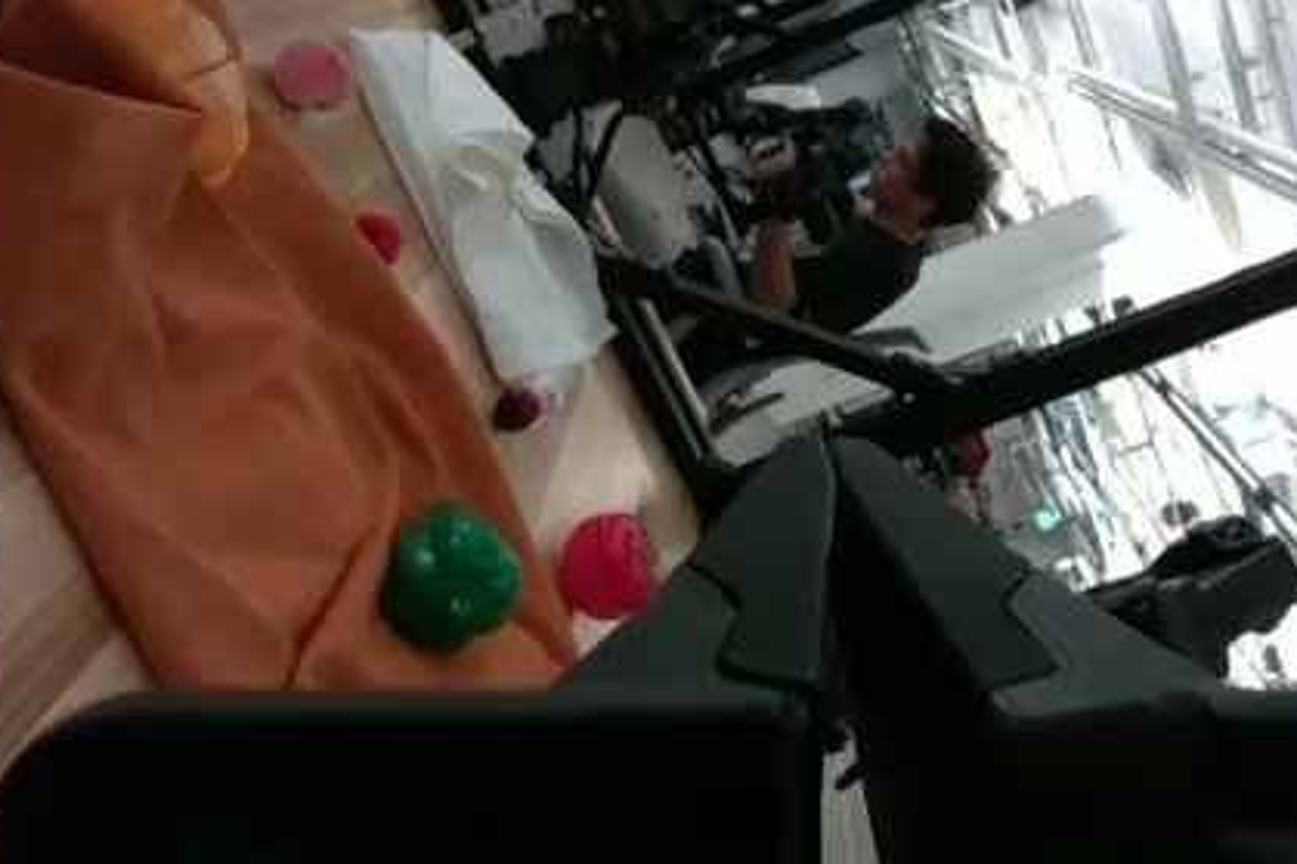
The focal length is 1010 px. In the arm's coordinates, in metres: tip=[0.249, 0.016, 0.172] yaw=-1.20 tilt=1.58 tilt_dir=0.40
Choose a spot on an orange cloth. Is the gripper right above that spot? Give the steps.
Orange cloth: at (246, 416)
Going straight down, the gripper lands: left of the picture
Error right in the picture ~ 0.000 m
Error up in the picture ~ 0.191 m
Picture right, in the arm's axes = (cos(yaw), sin(yaw)) = (cos(-1.20), sin(-1.20)) = (0.362, -0.932)
Picture up, in the arm's axes = (-sin(yaw), cos(yaw)) = (0.932, 0.362)
Move = error right * picture right + error up * picture up = 0.000 * (0.362, -0.932) + 0.191 * (0.932, 0.362) = (0.178, 0.069) m
New position = tip + move = (0.249, 0.016) + (0.178, 0.069) = (0.427, 0.085) m
Distance to move = sqrt(0.178**2 + 0.069**2) = 0.191 m
Lined up (within 0.02 m)? 0.191 >= 0.02, so no
